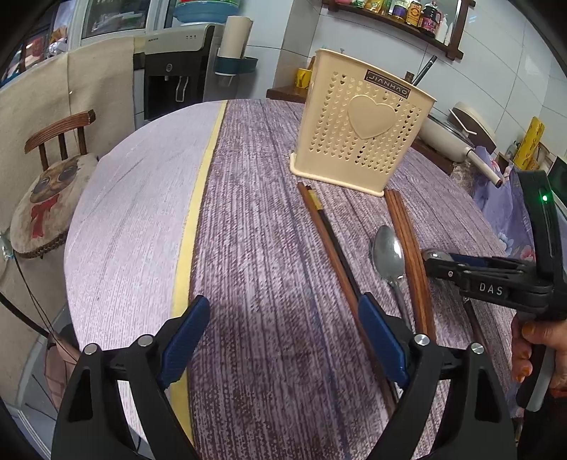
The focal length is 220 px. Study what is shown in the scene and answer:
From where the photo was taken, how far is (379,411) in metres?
0.10

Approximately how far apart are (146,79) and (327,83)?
0.85 m

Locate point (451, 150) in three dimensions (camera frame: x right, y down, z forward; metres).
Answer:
(0.627, -0.326, 0.588)

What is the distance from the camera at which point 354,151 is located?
22.8 centimetres

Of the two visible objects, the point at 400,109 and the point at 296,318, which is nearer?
the point at 296,318

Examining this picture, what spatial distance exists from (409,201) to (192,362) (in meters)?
0.33

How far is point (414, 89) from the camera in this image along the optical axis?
0.518 feet

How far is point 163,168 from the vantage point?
216 millimetres

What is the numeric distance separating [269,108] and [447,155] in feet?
2.25

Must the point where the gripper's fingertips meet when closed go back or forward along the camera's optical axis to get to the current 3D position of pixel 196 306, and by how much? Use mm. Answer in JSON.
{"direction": "back", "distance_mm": 37}

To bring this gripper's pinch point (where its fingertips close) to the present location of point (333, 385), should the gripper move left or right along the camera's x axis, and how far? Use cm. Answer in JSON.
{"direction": "right", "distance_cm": 3.0}

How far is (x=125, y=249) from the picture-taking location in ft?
0.45

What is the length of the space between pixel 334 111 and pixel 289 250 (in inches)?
5.91

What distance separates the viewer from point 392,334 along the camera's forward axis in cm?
7.3

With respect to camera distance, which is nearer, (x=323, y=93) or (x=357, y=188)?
(x=323, y=93)

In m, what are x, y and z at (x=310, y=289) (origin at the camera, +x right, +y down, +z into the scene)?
(0.019, 0.038, 0.154)

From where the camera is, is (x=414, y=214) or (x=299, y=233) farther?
(x=414, y=214)

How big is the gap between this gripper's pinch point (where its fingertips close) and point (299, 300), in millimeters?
21

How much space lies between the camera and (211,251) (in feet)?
0.52

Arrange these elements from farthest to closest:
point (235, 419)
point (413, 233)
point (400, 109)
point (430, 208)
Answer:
1. point (430, 208)
2. point (413, 233)
3. point (400, 109)
4. point (235, 419)

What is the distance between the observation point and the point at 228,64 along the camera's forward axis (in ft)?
1.75

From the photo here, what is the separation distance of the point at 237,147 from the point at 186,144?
0.243 ft

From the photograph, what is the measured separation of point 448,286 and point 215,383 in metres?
0.24

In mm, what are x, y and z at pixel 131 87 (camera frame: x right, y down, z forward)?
(-609, -599, 546)

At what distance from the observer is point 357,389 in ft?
0.35

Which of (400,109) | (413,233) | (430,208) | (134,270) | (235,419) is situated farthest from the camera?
(430,208)

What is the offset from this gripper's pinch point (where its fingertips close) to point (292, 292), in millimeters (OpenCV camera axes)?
(6, 4, 20)
